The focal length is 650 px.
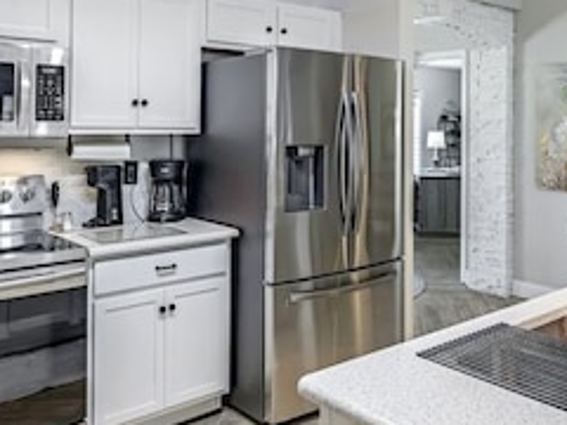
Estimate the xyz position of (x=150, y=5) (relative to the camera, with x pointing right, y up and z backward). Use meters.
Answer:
(-0.63, 1.00, -3.09)

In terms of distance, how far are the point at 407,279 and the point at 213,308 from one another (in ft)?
3.60

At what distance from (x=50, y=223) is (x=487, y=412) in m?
2.50

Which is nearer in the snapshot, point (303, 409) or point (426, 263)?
point (303, 409)

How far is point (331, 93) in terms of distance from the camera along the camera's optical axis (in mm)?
3117

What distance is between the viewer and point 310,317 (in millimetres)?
3238

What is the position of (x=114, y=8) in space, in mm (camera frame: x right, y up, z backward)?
(-766, 953, -2990)

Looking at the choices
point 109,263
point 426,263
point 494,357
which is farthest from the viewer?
point 426,263

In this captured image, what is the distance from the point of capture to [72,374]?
272cm

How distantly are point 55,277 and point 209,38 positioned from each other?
1.41 m

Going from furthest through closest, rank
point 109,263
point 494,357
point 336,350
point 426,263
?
point 426,263
point 336,350
point 109,263
point 494,357

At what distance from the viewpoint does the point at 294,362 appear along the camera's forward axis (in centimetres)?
321

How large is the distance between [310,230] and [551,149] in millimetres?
2748

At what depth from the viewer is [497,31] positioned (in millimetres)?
5035

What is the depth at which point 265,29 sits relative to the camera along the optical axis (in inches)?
138

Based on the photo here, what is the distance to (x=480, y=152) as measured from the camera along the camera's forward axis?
552 cm

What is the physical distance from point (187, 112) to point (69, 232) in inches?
31.1

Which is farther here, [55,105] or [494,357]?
[55,105]

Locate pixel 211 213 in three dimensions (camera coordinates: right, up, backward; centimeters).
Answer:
(-35, 1, -339)

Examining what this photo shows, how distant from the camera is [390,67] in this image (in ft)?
11.0

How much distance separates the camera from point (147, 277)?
9.67 feet

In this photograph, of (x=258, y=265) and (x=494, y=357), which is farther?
(x=258, y=265)

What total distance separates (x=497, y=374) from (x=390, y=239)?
2160 mm
